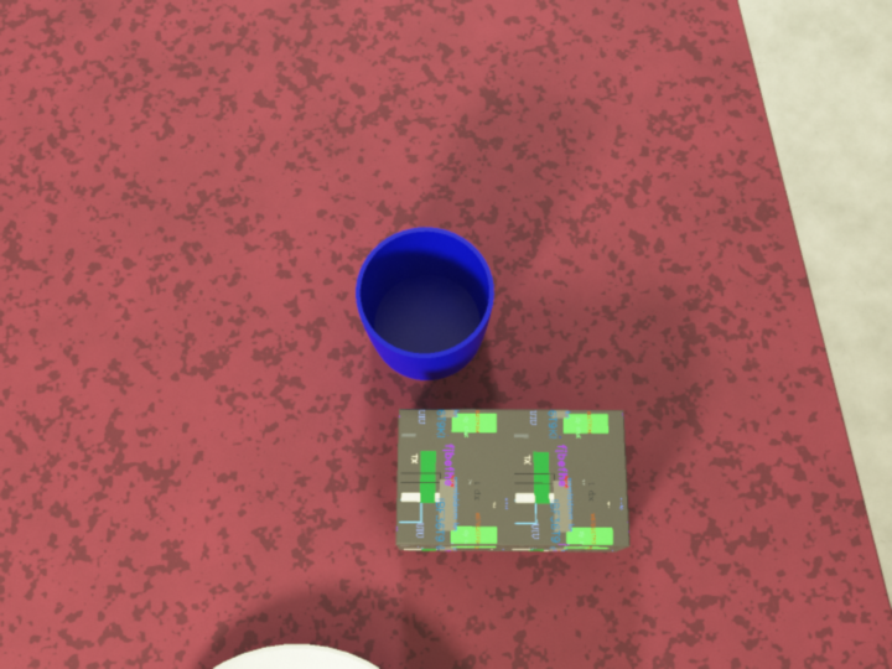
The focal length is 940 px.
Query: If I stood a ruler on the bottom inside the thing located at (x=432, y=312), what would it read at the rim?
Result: Roughly 59 millimetres.
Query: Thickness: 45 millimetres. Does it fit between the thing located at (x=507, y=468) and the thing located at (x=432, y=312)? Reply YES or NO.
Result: NO.
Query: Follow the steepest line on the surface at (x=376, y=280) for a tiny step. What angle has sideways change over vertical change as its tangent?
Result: Roughly 3°.
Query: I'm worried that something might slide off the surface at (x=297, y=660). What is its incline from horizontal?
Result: Roughly 40°.
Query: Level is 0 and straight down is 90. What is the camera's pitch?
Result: Roughly 73°.
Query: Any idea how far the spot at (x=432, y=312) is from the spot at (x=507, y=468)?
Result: Roughly 114 millimetres.
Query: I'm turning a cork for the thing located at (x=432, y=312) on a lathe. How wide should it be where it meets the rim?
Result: Roughly 68 millimetres.
